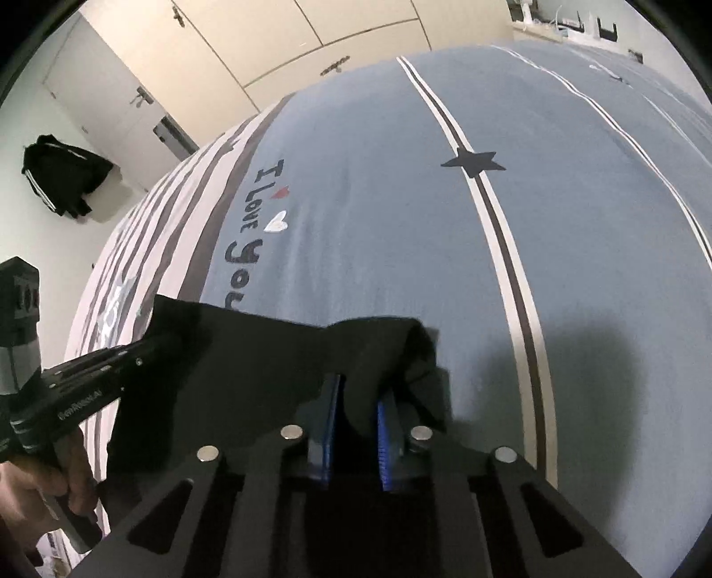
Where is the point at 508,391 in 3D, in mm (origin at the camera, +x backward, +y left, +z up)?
(-86, -56, -31)

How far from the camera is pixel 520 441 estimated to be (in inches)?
2.99

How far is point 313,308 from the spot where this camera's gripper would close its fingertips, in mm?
43

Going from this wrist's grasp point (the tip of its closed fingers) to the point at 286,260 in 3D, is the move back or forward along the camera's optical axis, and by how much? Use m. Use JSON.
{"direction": "forward", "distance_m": 0.033}

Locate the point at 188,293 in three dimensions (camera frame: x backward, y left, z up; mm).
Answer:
(-198, 138, 12)

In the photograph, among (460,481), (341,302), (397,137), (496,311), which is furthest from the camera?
(397,137)

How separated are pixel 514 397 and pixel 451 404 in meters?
0.02

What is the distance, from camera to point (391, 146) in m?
0.18

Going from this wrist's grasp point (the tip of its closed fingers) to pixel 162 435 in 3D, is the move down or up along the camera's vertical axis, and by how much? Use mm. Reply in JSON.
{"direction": "down", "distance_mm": 48}

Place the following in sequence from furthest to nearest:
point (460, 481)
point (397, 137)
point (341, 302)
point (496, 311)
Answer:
point (397, 137)
point (341, 302)
point (496, 311)
point (460, 481)

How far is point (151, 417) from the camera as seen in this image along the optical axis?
13.7cm

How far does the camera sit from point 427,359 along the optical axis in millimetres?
103

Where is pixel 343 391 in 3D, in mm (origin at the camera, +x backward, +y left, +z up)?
(-101, 5, -32)

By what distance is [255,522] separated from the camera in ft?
0.14

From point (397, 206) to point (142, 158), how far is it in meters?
2.40

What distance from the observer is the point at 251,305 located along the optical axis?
0.16m

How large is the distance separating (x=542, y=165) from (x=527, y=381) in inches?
4.87

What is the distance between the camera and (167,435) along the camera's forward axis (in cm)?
13.5

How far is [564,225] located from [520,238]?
0.088 feet

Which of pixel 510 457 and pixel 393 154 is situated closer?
pixel 510 457

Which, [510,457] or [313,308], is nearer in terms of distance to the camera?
[510,457]

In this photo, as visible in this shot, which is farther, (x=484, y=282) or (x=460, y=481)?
(x=484, y=282)

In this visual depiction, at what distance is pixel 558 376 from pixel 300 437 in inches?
3.61

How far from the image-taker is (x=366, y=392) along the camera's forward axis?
0.10 metres

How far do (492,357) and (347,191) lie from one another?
135mm

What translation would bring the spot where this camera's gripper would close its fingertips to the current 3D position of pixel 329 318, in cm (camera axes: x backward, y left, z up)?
(-0.1, 1.3, 3.1)

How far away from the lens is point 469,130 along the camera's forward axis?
152 millimetres
